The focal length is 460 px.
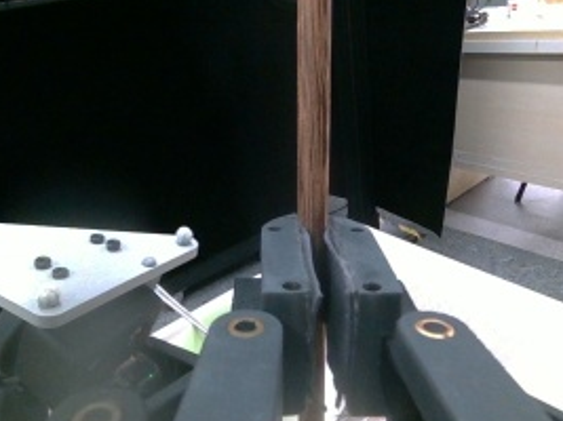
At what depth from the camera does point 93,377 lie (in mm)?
162

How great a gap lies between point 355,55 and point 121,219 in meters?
0.91

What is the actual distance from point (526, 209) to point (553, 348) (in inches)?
66.35

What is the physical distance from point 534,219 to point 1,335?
2.03 meters

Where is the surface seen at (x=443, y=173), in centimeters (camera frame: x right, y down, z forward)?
(51.3, -11.6, 146.6)

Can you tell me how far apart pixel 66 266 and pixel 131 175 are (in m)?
1.25

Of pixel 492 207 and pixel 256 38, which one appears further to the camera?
pixel 492 207

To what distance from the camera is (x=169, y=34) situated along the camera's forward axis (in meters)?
1.29

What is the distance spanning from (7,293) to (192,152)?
1.35 m

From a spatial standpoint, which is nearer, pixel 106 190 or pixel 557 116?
pixel 106 190

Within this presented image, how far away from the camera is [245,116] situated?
1545 millimetres

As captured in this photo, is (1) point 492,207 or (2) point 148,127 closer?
(2) point 148,127

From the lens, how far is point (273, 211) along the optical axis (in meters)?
1.76

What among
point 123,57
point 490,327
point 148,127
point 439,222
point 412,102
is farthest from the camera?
point 439,222

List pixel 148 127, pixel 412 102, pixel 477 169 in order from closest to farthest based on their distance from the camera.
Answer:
pixel 148 127
pixel 412 102
pixel 477 169

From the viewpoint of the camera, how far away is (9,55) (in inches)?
41.32

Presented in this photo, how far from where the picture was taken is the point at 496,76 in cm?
156.3

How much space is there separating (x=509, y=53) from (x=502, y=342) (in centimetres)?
133.6

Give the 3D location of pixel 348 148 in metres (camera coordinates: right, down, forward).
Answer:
(0.246, -0.227, 1.697)

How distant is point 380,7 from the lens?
1.41m

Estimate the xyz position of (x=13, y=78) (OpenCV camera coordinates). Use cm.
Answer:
(-63.0, -31.0, 106.7)

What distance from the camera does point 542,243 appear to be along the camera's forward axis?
169.2 centimetres

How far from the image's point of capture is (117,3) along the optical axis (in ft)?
3.84
